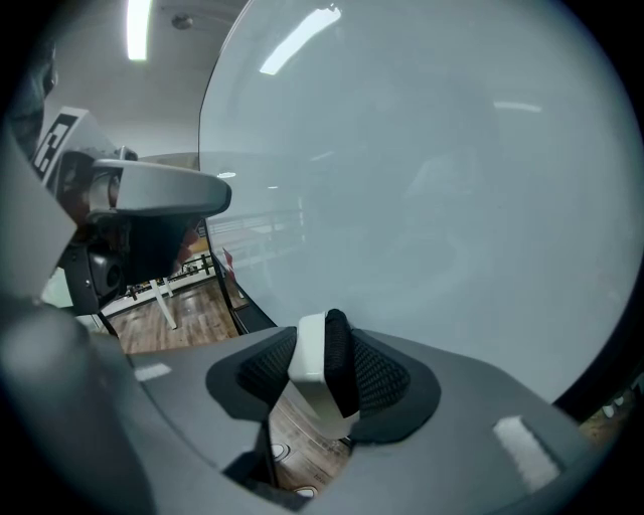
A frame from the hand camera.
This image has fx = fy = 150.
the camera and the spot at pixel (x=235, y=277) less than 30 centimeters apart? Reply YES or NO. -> NO
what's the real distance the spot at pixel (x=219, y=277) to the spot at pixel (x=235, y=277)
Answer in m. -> approx. 0.667 meters
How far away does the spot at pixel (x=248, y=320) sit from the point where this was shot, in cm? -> approx. 27.6 centimeters
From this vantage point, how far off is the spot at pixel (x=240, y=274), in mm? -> approx. 340 millimeters
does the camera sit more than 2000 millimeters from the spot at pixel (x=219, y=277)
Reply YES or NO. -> NO
